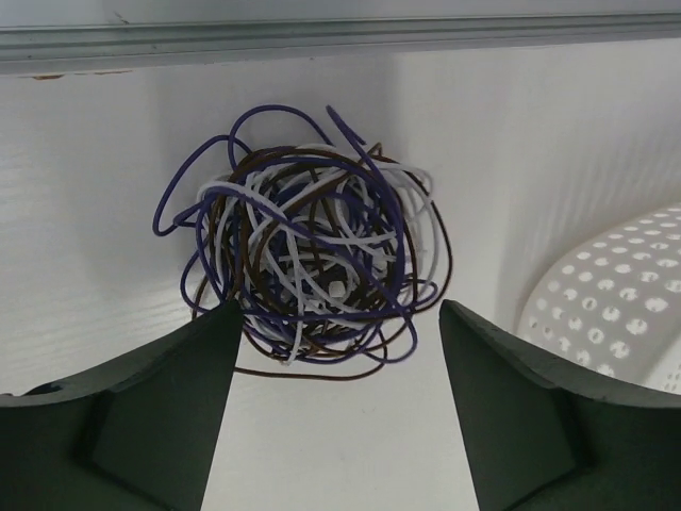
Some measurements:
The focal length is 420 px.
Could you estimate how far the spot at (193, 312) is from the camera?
approx. 0.181 m
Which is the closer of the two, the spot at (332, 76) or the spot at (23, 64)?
the spot at (23, 64)
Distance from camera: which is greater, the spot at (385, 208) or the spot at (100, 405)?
the spot at (385, 208)
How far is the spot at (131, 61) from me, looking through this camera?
approx. 0.142 m
